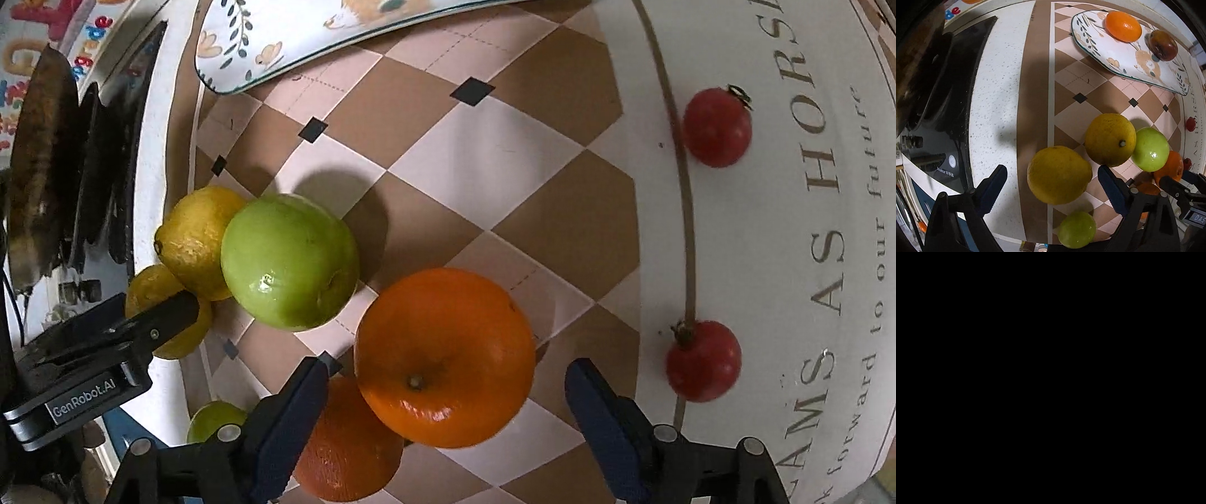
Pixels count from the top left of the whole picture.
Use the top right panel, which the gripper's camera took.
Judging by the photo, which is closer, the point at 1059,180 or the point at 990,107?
the point at 1059,180

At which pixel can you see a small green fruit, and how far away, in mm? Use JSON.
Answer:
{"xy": [1077, 230], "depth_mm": 105}

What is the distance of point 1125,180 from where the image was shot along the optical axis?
0.142m

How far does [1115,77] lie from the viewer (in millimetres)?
144

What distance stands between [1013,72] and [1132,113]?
185 millimetres

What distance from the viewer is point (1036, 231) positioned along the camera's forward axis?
15.1 cm

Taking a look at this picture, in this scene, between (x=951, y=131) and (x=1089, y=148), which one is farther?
(x=951, y=131)

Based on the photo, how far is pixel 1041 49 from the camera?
6.02 inches

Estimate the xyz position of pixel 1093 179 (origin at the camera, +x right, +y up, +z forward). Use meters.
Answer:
(0.057, -0.065, 0.146)

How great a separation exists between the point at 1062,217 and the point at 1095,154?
0.119m

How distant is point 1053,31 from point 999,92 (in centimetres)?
14.0

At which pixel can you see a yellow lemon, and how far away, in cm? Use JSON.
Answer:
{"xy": [1059, 174], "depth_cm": 9.4}

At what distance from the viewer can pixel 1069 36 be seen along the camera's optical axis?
15.0 centimetres

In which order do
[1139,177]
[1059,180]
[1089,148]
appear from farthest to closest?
[1139,177], [1089,148], [1059,180]

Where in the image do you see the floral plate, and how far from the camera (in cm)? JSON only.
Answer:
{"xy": [1118, 52], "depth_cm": 13.6}

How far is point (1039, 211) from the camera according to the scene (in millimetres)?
151

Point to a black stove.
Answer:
(940, 101)

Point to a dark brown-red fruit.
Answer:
(1163, 45)

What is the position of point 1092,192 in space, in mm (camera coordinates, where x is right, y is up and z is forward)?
(58, -86, 146)

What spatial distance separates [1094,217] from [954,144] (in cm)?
26.7

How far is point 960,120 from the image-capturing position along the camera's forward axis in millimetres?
159

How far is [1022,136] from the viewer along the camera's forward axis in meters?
0.153

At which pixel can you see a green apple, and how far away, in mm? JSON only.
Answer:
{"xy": [1150, 148], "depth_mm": 95}
